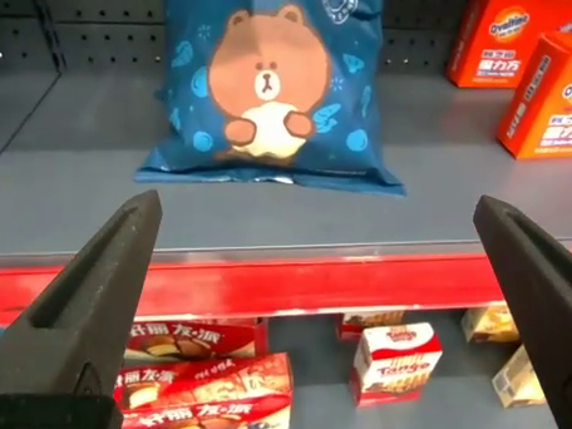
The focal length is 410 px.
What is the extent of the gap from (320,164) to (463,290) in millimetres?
141

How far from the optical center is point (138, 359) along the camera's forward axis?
1.926 ft

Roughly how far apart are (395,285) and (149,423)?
37.9cm

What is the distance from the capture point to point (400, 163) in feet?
1.167

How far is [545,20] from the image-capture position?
17.26 inches

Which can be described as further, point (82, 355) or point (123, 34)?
point (123, 34)

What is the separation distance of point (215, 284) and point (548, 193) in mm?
273

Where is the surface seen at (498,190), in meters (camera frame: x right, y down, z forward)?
(0.174, -0.020, 0.333)

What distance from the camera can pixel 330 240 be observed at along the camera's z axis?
0.282 m

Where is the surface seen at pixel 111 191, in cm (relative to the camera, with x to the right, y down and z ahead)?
(-13.3, -1.8, 31.7)

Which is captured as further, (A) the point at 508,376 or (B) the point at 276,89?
(A) the point at 508,376

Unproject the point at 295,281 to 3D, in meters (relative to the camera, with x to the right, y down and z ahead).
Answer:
(0.007, 0.046, 0.282)

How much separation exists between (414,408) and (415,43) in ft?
1.630

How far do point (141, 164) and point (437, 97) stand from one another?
0.324m

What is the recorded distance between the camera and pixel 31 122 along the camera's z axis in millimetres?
388

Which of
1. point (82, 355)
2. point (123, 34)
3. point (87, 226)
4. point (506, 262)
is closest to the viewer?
point (82, 355)

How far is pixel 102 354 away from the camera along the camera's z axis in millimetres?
83

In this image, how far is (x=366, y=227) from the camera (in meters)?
0.293

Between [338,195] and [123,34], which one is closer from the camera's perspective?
[338,195]

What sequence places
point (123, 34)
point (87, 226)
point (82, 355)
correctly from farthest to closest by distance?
1. point (123, 34)
2. point (87, 226)
3. point (82, 355)

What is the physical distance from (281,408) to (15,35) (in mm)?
526

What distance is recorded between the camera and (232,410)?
1.659 feet

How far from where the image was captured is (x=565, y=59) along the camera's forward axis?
309mm
